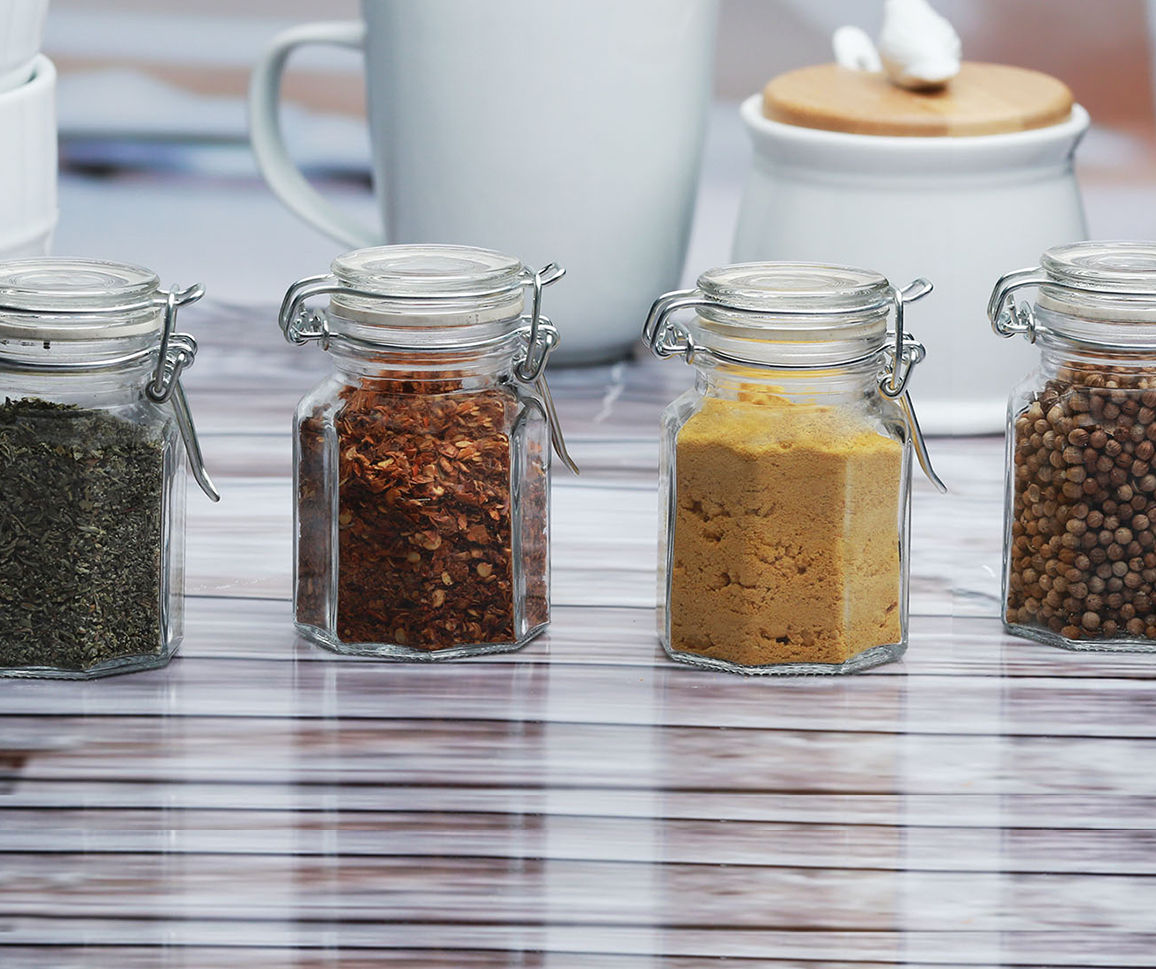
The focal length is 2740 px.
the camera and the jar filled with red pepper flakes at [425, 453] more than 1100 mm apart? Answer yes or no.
No.

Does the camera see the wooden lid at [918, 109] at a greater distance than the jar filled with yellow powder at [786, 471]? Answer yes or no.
Yes.

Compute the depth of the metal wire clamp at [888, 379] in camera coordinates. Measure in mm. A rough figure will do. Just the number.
570

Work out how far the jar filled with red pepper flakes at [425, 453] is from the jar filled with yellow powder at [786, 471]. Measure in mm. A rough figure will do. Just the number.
73

